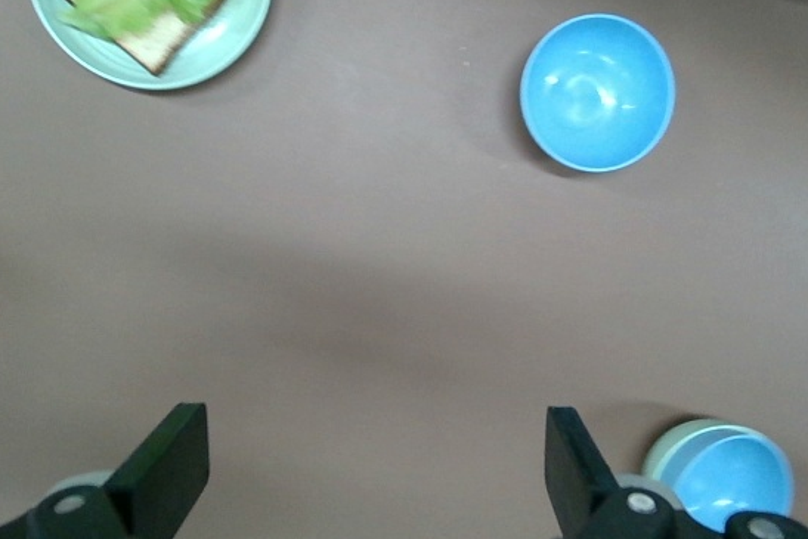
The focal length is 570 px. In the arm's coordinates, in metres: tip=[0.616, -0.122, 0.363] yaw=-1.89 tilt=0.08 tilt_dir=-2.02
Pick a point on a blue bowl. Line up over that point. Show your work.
Blue bowl: pixel (598, 89)
Where the gripper would land: (372, 230)
Offset right in the picture ≈ 0.216 m
Offset up in the picture ≈ 0.126 m
Picture right, in the arm's axes = (cos(yaw), sin(yaw)) = (cos(-1.89), sin(-1.89)) = (-0.314, -0.949)
Picture up, in the arm's axes = (-sin(yaw), cos(yaw)) = (0.949, -0.314)
Move = offset right · picture right + offset up · picture up = 0.216 · (-0.314, -0.949) + 0.126 · (0.949, -0.314) = (0.052, -0.245) m
New position = tip + move = (0.616, -0.122) + (0.052, -0.245) = (0.668, -0.367) m
Distance to move = √(0.052² + (-0.245)²) = 0.250 m
Lined up to begin with (within 0.02 m)? 0.250 ≥ 0.02, so no
